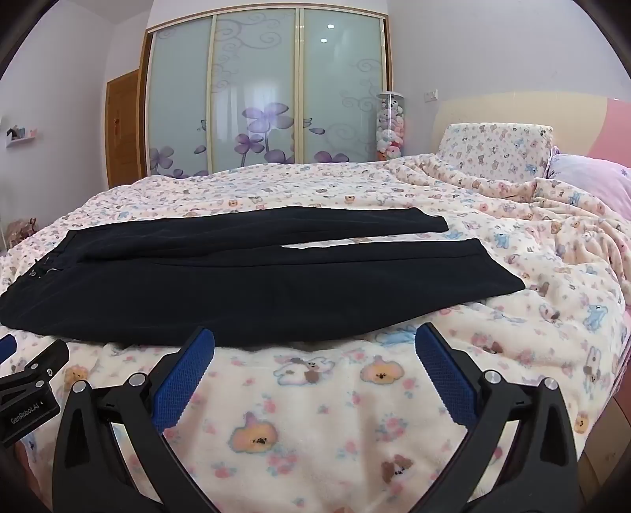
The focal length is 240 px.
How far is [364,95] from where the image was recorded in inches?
77.08

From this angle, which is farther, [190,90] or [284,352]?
[190,90]

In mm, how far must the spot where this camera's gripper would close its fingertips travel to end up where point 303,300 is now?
113

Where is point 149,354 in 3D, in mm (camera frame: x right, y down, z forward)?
(-142, 83, 159)

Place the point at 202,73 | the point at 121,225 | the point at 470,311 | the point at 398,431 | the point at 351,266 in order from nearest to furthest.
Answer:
the point at 398,431, the point at 470,311, the point at 351,266, the point at 121,225, the point at 202,73

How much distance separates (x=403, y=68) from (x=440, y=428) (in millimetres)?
2515

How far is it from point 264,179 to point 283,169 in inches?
6.35

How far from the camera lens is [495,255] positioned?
0.33 metres

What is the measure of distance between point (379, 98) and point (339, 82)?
41.3 centimetres

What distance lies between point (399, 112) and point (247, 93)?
4.565 ft

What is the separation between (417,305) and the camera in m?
0.21

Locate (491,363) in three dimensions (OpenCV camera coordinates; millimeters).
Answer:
(136, 83, 139)

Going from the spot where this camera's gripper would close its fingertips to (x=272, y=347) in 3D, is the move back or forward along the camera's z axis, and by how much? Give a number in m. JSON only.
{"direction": "forward", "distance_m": 0.063}

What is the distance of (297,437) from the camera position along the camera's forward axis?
0.11 meters

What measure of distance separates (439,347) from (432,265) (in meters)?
0.24

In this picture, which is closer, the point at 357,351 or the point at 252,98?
the point at 357,351

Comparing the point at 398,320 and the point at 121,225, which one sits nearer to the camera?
the point at 398,320

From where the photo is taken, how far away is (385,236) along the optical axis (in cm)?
40.6

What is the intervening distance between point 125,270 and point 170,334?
0.605 feet

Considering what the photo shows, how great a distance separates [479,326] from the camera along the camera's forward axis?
178mm

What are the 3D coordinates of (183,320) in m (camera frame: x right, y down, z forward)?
(-0.130, 0.062, 0.210)

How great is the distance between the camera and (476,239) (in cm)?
34.3

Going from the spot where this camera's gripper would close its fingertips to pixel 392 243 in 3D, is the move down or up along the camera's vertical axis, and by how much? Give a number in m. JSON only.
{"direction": "up", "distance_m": 0.056}

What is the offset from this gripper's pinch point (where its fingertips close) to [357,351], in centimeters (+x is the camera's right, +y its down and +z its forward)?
(3.1, 3.5, 4.4)

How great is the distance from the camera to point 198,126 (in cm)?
188.2

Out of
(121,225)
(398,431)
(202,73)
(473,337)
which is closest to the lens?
(398,431)

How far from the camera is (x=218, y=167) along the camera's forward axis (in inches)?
82.16
